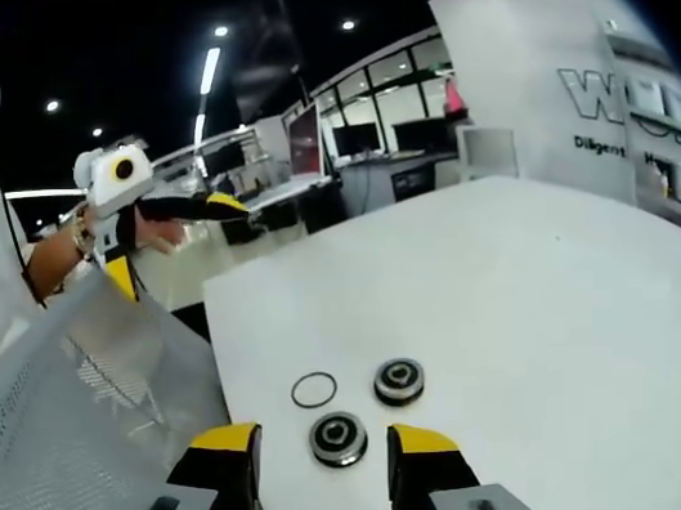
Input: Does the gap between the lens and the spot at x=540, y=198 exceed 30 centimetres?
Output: yes
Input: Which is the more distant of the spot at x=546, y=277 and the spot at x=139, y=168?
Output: spot at x=546, y=277
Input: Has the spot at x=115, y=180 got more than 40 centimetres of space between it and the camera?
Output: no
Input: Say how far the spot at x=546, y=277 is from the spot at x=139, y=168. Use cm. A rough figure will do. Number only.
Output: 53
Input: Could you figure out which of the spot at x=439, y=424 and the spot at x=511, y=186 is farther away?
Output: spot at x=511, y=186
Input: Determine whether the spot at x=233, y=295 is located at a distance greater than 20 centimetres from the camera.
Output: yes
